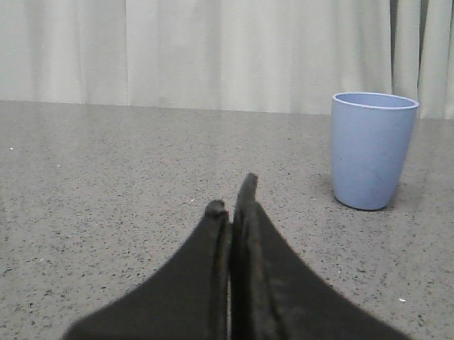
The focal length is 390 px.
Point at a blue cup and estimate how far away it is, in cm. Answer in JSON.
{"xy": [374, 151], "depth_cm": 36.2}
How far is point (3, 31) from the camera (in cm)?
75.8
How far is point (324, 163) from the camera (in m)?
0.521
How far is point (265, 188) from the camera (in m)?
0.433
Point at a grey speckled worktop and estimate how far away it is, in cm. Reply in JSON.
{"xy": [102, 206], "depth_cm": 37.7}
